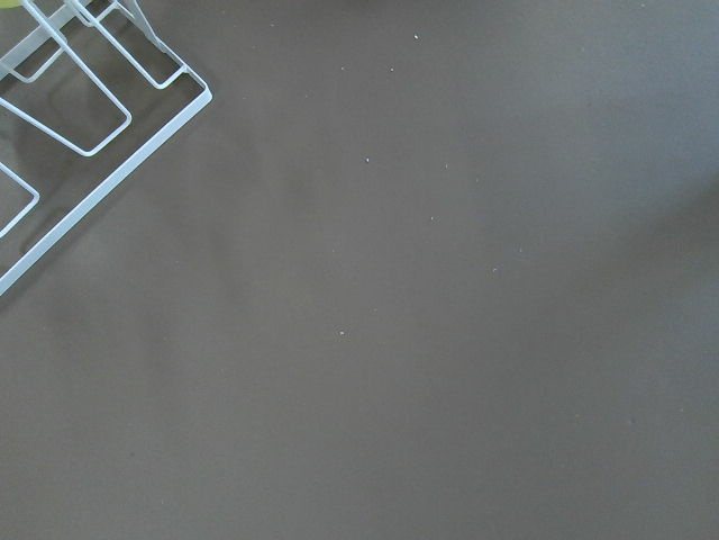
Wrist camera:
Operator: Give me the depth of the spot at (363, 55).
[A] 32.6 in [B] 16.2 in [C] 23.0 in
Robot: [B]
Operator: Quick one: depth of the spot at (693, 269)?
[A] 7.3 in [B] 3.4 in [C] 15.4 in
Robot: [C]
Operator: What is the depth value of the spot at (546, 322)?
[A] 15.0 in [B] 7.7 in [C] 3.9 in
Robot: [A]
Operator: Please compute the straight-line distance between the spot at (5, 82) and the spot at (530, 314).
[A] 17.1 in [B] 8.0 in
Robot: [A]
Operator: Give an estimate of the distance between the spot at (363, 55) and the spot at (88, 307).
[A] 3.3 in [B] 11.0 in [C] 5.0 in [D] 7.4 in
Robot: [B]
Operator: Say the depth of the spot at (88, 307).
[A] 9.3 in [B] 5.9 in [C] 14.6 in [D] 3.7 in
Robot: [C]
